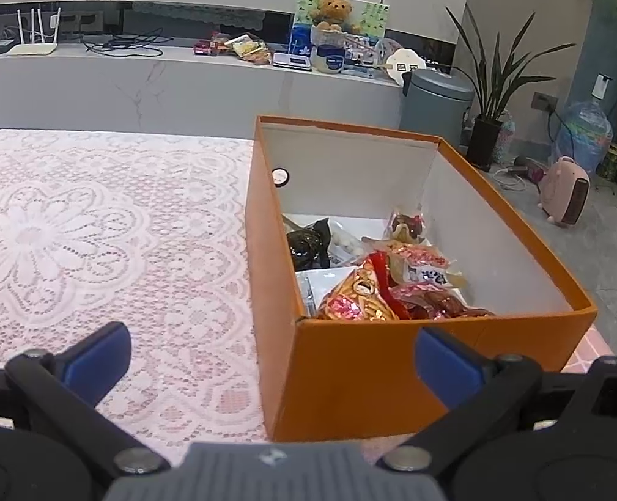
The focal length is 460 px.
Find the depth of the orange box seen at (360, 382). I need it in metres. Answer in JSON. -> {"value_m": 0.25}
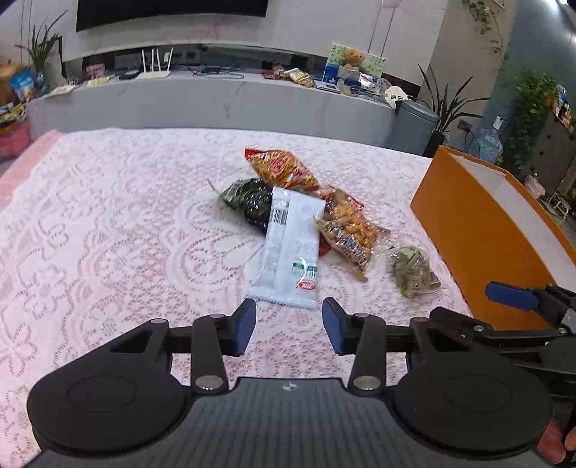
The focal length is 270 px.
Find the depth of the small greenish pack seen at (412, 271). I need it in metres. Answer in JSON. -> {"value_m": 0.27}
